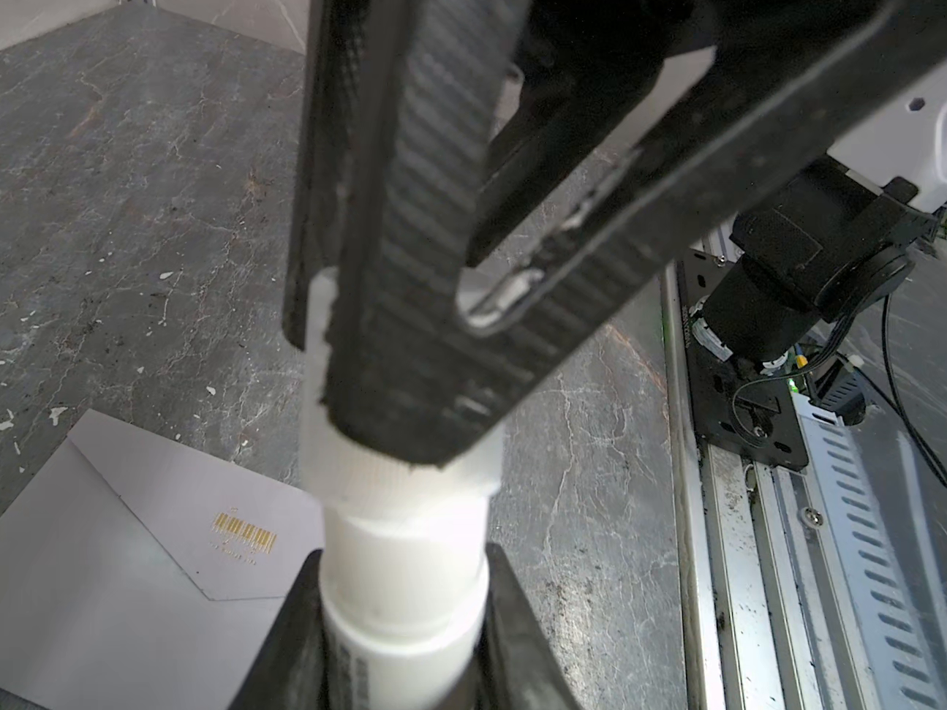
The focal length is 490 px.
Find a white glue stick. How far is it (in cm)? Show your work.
Position in the image: (404, 570)
Edges: (324, 517), (487, 517)
Apparent size = 487 − 324 = 163 px
True size ≈ 2.2 cm
Distance from the camera = focal length × true size / apparent size = 490 × 2.2 / 163 = 6.6 cm
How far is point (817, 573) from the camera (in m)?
0.280
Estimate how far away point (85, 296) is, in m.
0.329
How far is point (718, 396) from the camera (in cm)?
34.3
